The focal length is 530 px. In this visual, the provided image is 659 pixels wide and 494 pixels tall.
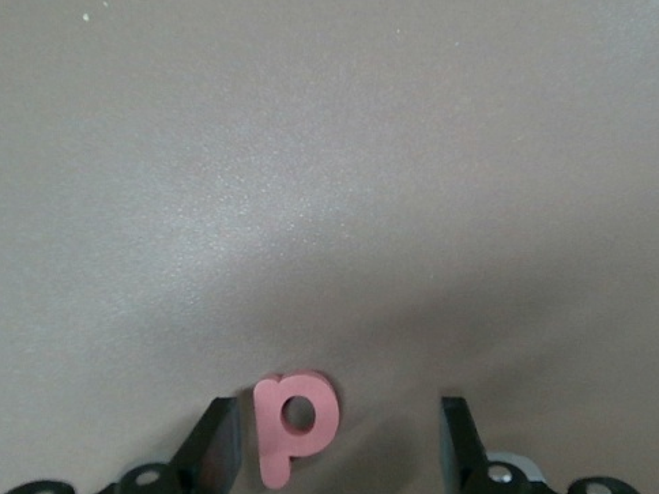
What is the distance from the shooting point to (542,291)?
171 mm

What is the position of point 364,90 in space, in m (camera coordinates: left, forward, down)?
(-0.012, 0.172, -0.052)

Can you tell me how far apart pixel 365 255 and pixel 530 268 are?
5.5 centimetres

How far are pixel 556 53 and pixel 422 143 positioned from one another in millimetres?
57

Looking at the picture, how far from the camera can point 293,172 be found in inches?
6.76

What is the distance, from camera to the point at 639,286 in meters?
0.171

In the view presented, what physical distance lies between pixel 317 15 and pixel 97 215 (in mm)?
96

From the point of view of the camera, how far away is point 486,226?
0.172 m

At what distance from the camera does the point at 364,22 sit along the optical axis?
173mm

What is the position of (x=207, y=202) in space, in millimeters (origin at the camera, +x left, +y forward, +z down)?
(39, 172, -15)

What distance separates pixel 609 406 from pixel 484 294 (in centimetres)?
5.6

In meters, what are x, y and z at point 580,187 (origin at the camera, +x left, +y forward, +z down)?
(-0.085, 0.172, -0.020)

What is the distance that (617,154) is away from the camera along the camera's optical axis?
172 mm

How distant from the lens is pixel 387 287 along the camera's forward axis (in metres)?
0.171

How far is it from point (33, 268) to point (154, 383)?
5.2cm

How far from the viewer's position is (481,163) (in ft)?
0.565

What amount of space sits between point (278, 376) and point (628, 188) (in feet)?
0.436

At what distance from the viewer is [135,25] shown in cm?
17.2
